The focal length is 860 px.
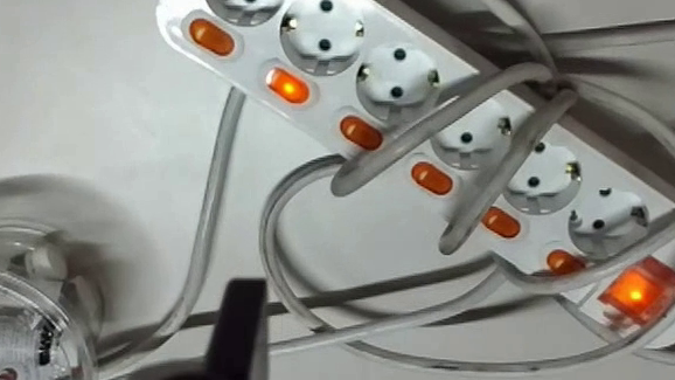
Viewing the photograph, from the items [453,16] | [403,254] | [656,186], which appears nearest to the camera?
[656,186]

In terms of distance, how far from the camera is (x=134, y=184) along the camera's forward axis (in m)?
0.478

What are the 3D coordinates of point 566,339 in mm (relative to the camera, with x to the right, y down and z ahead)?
(139, 90, 514)

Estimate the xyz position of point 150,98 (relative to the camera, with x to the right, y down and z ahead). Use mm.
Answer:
(-101, -49, 463)

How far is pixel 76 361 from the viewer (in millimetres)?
454

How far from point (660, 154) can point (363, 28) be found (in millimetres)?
173

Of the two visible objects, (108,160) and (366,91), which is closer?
(366,91)

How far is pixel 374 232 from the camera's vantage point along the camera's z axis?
1.602 ft

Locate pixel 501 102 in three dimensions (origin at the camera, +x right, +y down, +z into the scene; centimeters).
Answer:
(7.7, -4.1, 40.4)

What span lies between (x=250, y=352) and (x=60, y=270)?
1.244 feet

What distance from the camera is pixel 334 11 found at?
0.411 meters

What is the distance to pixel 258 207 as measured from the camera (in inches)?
19.01

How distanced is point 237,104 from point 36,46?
0.355 feet

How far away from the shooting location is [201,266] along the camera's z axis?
49.1 cm

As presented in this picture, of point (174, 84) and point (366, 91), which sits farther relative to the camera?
point (174, 84)

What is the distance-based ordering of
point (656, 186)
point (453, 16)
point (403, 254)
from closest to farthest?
point (656, 186) < point (453, 16) < point (403, 254)

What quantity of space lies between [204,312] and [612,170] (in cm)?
24.3

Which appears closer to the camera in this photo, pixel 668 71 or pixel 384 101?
pixel 384 101

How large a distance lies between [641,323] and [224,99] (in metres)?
0.251

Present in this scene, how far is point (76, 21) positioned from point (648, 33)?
11.76 inches

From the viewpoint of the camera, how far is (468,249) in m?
0.489

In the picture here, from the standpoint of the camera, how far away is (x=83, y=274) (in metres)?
0.495

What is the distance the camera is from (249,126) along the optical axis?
46.7 centimetres
